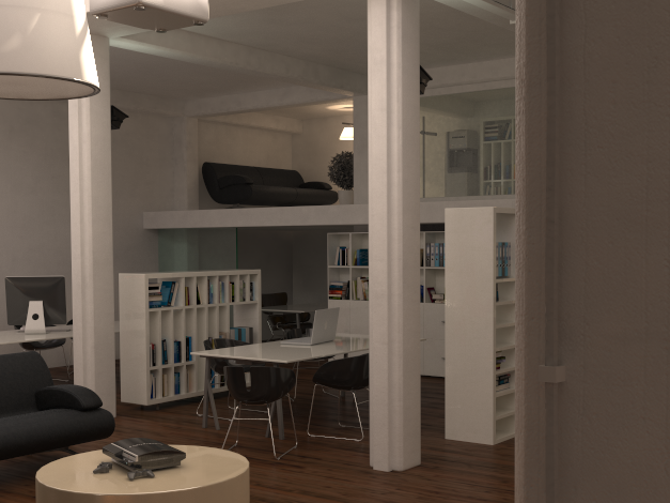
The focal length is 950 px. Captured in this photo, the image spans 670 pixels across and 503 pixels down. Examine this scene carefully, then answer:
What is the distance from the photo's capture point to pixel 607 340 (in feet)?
5.31

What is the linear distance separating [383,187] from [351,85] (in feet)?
25.5

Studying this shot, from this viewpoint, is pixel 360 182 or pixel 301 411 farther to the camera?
pixel 360 182

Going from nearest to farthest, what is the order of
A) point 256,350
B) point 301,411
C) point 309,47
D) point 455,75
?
point 256,350 < point 301,411 < point 309,47 < point 455,75

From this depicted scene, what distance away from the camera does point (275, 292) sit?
23.1m

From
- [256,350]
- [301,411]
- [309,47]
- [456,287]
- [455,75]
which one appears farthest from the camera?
[455,75]

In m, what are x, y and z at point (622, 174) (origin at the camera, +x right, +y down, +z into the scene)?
(0.49, -0.13, 1.60)

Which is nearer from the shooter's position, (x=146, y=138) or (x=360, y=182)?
(x=360, y=182)

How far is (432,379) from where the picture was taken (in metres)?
15.9

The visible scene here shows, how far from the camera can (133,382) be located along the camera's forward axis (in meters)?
13.1

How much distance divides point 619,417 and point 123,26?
440 inches

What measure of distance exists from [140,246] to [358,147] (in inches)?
207

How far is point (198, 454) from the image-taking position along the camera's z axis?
25.5 feet

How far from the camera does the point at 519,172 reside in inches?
68.4

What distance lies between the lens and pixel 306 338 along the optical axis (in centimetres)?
1321

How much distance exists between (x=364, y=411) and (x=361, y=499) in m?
4.47

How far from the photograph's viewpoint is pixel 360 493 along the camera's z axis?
340 inches

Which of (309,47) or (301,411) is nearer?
(301,411)

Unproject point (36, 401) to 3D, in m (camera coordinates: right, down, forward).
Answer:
(-3.21, 1.62, 10.22)

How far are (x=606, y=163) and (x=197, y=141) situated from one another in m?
19.3

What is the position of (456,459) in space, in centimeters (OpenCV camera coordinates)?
(130, 221, 997)

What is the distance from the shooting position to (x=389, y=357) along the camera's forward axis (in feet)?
31.1

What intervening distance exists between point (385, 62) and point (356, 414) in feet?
17.0
